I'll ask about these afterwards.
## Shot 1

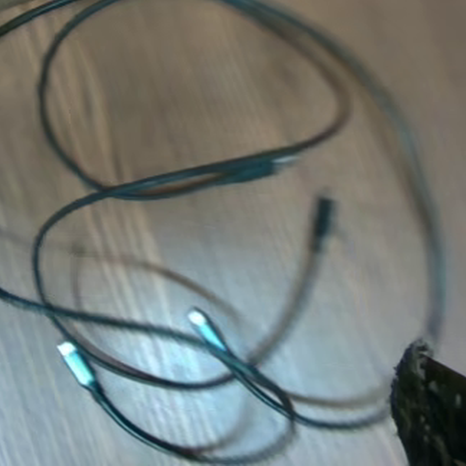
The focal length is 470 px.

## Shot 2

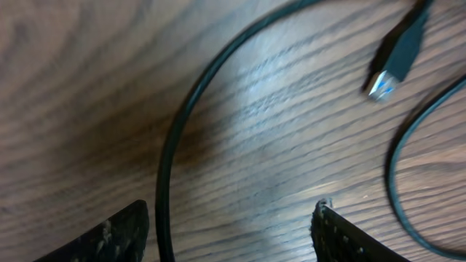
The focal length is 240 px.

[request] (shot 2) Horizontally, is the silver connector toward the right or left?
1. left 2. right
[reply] 2
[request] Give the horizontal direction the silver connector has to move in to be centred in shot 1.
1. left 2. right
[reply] 2
